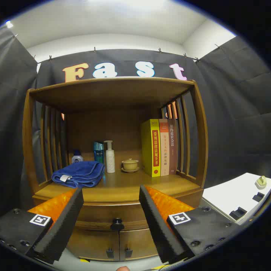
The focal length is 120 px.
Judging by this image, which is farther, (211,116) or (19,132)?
(211,116)

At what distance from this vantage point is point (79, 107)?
0.55 m

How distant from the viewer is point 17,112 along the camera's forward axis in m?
0.62

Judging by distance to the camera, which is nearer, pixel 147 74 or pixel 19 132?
pixel 19 132

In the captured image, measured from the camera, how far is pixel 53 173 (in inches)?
14.87

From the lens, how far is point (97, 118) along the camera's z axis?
2.150 ft

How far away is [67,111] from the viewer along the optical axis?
0.58 meters

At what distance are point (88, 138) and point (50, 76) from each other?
3.346 ft

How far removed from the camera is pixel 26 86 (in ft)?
2.31

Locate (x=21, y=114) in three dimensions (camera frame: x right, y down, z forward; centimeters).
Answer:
(-90.9, -22.1, 66.6)

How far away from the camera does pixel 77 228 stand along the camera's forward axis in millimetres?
243

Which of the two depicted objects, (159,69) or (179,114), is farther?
(159,69)

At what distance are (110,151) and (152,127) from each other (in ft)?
0.81

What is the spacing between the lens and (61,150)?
527 millimetres

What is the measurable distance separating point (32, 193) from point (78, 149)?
1.179 ft

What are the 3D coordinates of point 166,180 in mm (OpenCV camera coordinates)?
(128, 196, 442)

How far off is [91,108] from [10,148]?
69.2 centimetres
